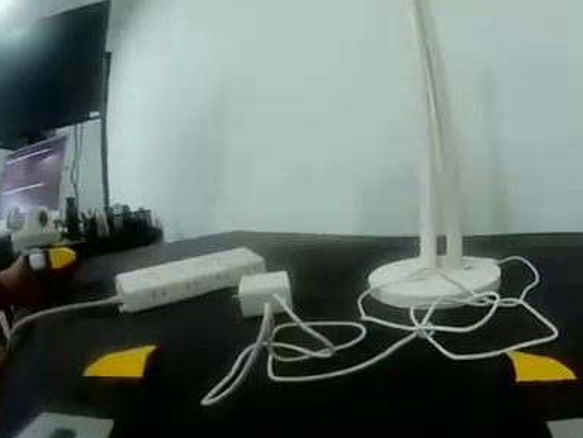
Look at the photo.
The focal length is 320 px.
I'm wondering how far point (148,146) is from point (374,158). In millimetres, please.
1375 mm

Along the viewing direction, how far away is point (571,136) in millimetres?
382 mm

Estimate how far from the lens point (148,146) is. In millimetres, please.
1609 mm

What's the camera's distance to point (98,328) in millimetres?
277 mm

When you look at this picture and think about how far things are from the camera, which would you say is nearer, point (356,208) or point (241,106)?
point (356,208)

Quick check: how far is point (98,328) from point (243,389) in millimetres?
198 mm

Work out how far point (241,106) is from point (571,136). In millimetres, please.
916 mm

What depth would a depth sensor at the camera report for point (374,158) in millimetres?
683 mm

